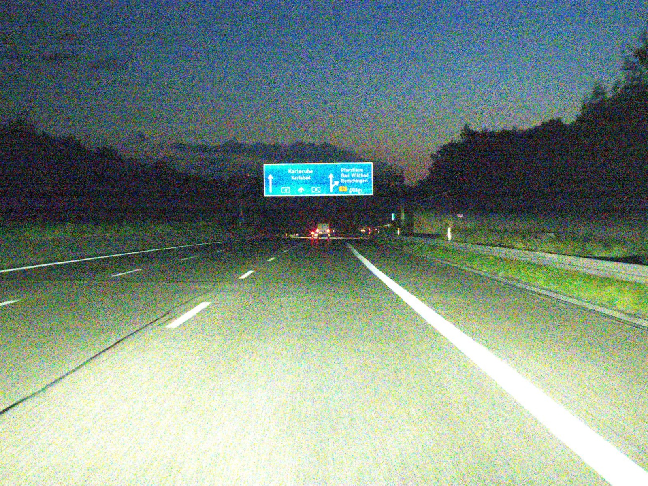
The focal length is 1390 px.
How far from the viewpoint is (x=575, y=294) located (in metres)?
28.4

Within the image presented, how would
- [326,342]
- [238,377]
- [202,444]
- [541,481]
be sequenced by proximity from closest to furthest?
[541,481]
[202,444]
[238,377]
[326,342]

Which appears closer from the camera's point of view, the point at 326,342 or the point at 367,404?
the point at 367,404

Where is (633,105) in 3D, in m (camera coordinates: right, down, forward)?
(9.62, -4.26, 43.15)

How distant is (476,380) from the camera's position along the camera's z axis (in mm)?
13549

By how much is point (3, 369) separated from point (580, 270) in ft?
62.0

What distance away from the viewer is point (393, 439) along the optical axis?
9861 millimetres

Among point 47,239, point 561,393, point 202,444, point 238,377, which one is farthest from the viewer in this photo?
point 47,239

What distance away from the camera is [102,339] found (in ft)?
57.3

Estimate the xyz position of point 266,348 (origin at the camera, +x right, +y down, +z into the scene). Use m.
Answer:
(-0.69, 1.25, 16.52)

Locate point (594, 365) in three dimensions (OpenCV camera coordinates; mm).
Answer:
(2930, 1317, 15046)

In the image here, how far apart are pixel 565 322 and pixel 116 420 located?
1210 centimetres

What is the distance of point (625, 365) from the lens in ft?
49.4

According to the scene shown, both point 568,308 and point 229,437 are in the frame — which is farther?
point 568,308

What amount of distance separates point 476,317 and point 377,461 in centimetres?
1372

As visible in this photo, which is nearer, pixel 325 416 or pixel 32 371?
pixel 325 416

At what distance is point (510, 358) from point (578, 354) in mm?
1131

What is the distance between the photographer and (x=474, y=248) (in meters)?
52.7

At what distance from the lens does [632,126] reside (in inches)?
1470

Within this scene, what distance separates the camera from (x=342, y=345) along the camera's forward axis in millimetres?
17033

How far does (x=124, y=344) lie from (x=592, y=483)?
368 inches

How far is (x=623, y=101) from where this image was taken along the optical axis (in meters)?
45.2

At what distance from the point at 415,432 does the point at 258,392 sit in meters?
2.42
